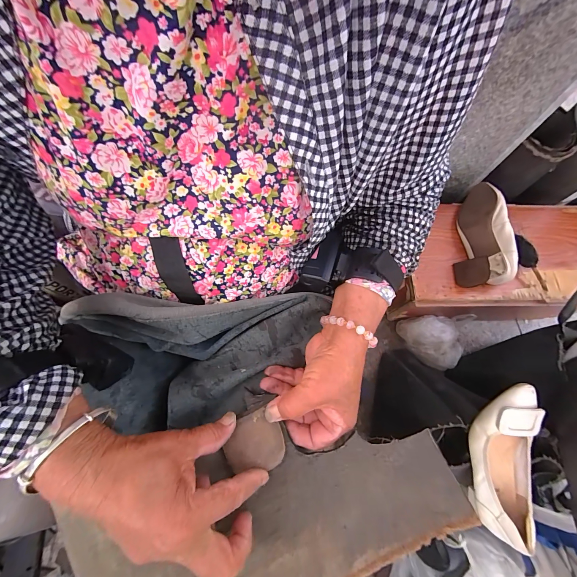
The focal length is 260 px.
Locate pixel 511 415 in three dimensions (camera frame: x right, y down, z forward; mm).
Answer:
(312, 177, 371)

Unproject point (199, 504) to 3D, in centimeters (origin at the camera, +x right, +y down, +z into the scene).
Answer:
(-6.2, 15.1, 18.5)

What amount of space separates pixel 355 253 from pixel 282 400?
0.164m

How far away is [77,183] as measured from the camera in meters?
0.189

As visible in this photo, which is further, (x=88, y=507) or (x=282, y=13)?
(x=88, y=507)

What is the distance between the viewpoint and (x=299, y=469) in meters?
0.240

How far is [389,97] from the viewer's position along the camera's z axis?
169 millimetres

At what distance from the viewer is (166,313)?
0.262 m

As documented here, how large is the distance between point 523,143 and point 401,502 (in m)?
0.745

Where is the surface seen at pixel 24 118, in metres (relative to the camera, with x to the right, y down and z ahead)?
(-0.163, -0.106, 0.164)

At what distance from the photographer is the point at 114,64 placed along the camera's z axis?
13.9 cm

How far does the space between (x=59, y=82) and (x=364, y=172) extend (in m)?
0.197

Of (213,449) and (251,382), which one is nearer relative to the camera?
(213,449)

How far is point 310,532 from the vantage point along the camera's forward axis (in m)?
0.224

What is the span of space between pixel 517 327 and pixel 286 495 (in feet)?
2.659

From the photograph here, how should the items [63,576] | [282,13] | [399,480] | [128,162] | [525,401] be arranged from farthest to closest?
[63,576], [525,401], [399,480], [128,162], [282,13]

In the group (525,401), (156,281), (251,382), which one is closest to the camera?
(156,281)

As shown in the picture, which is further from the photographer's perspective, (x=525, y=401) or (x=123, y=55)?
(x=525, y=401)

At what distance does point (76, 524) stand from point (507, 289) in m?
0.764

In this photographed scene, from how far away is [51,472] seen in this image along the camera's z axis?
16.8 cm

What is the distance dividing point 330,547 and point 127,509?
0.532ft

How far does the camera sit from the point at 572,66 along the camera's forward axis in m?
0.432

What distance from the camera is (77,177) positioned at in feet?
0.606
